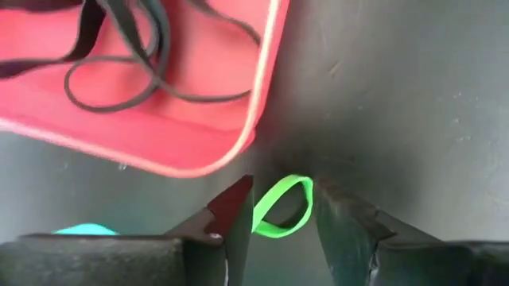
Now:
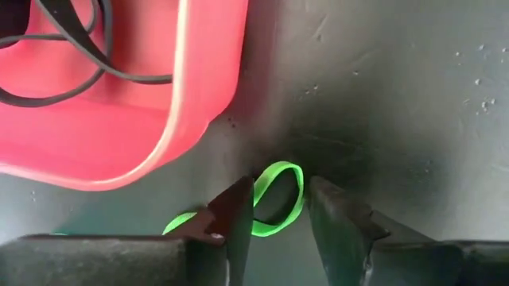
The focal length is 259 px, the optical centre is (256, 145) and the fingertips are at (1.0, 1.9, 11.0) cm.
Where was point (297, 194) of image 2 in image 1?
[306, 205]
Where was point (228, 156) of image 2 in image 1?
[248, 167]
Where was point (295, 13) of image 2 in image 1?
[313, 58]
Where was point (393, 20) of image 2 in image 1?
[389, 68]
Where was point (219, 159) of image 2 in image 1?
[241, 169]
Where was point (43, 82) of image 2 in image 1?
[97, 96]
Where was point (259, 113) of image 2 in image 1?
[278, 133]
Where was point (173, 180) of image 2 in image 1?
[203, 184]
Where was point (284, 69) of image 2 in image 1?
[302, 99]
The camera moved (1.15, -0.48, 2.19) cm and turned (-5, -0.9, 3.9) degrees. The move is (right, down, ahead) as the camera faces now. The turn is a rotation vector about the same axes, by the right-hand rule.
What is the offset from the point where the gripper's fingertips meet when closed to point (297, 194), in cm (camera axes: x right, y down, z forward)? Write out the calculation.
Same point in image 1: (306, 205)
Lens distortion: small
Without the rotation = (306, 205) rotated by (5, 0.9, -3.9) degrees = (313, 178)
Parallax in x = 313 - 297 = 16 px
Pixels from centre = 313 - 256 = 57 px
Depth = (focal length × move right - pixels from centre × move ahead) / parallax = (259 × 1.15 - 57 × 2.19) / 16 = (297.85 - 124.83) / 16 = 173.02 / 16 = 10.8 cm
Right of the camera = (x - centre x) × depth / focal length = (297 - 256) × 10.8 / 259 = 1.7 cm
Down from the camera = (y - centre y) × depth / focal length = (194 - 145) × 10.8 / 259 = 2.0 cm
Offset = (right, down, depth) - fingertips = (1.7, 2.0, 10.8) - (1.0, 1.9, 11.0) = (0.7, 0.1, -0.2) cm
Between the fingers? yes
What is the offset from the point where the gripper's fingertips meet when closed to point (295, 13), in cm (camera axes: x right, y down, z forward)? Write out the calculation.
Same point in image 1: (313, 58)
Lens distortion: small
Without the rotation = (313, 58) rotated by (5, 0.9, -3.9) degrees = (312, 28)
Parallax in x = 312 - 295 = 17 px
Pixels from centre = 312 - 256 = 56 px
Depth = (focal length × move right - pixels from centre × move ahead) / parallax = (259 × 1.15 - 56 × 2.19) / 17 = (297.85 - 122.64) / 17 = 175.21 / 17 = 10.3 cm
Right of the camera = (x - centre x) × depth / focal length = (295 - 256) × 10.3 / 259 = 1.6 cm
Down from the camera = (y - centre y) × depth / focal length = (13 - 145) × 10.3 / 259 = -5.2 cm
Offset = (right, down, depth) - fingertips = (1.6, -5.2, 10.3) - (1.0, 1.9, 11.0) = (0.6, -7.1, -0.7) cm
Between the fingers? no
